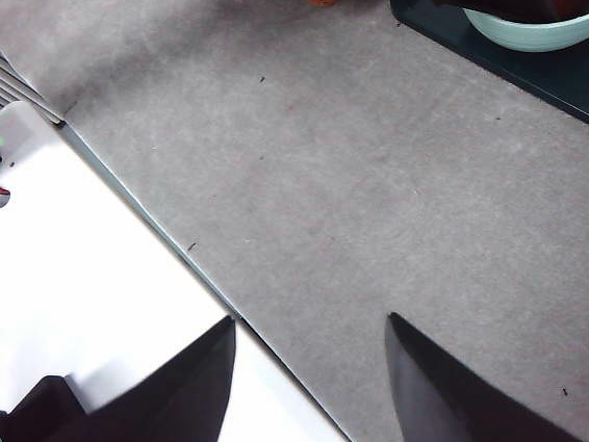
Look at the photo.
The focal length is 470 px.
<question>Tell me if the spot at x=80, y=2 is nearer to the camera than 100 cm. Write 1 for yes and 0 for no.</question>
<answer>1</answer>
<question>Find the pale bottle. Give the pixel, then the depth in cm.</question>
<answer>This image doesn't seem to have a pale bottle in it.</answer>
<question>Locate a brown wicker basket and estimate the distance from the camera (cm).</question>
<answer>I can't find the brown wicker basket in this picture.</answer>
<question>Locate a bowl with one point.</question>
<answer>x=549, y=27</answer>
